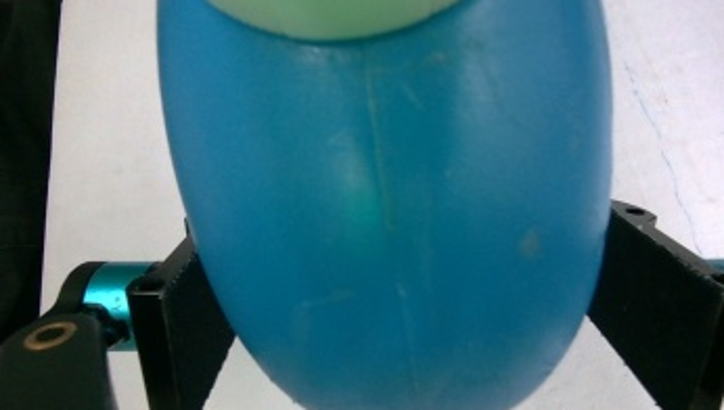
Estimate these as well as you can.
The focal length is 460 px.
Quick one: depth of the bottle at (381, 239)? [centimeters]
The bottle at (381, 239) has a depth from the camera of 5.7 cm.
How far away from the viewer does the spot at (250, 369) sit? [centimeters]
The range from the camera to the spot at (250, 369) is 19.9 cm.
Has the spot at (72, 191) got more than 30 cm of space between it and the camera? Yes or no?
no
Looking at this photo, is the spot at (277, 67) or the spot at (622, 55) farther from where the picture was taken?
Of the two, the spot at (277, 67) and the spot at (622, 55), the farther is the spot at (622, 55).
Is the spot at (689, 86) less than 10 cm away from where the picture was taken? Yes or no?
no
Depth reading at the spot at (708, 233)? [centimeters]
The camera is separated from the spot at (708, 233) by 19.0 cm.
